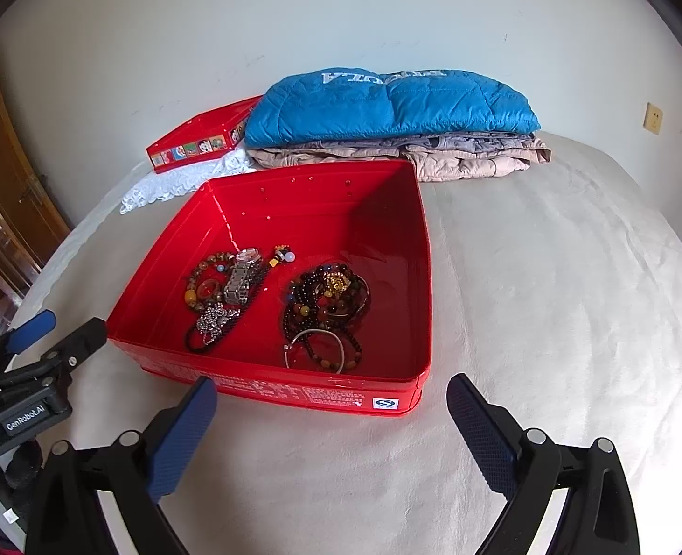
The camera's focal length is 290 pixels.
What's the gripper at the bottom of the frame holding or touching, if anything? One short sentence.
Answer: It's open and holding nothing.
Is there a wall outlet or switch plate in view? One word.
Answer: Yes
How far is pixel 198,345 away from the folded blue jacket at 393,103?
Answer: ~397 mm
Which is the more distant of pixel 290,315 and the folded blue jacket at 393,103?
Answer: the folded blue jacket at 393,103
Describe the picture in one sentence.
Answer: A red open box with bracelets, beads and a watch in it sits on a beige-covered surface, with folded fabric behind it and robot gripper fingers in the foreground.
